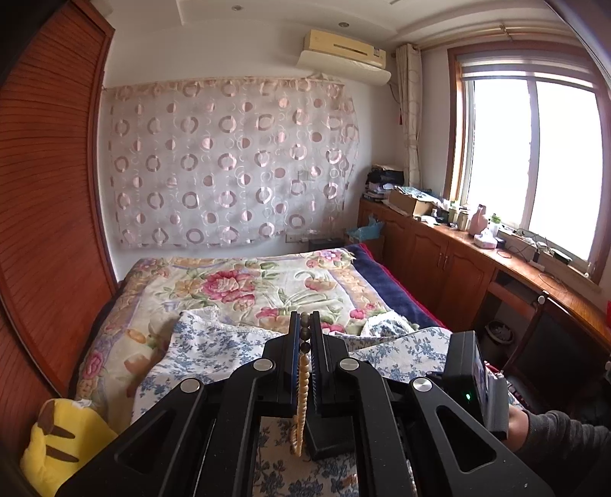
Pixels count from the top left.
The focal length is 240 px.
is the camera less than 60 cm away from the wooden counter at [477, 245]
nope
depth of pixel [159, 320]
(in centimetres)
80.7 cm
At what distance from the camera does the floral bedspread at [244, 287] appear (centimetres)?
114.4 cm
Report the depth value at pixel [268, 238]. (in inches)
85.1 in
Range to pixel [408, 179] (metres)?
1.960 m
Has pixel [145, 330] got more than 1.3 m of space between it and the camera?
nope
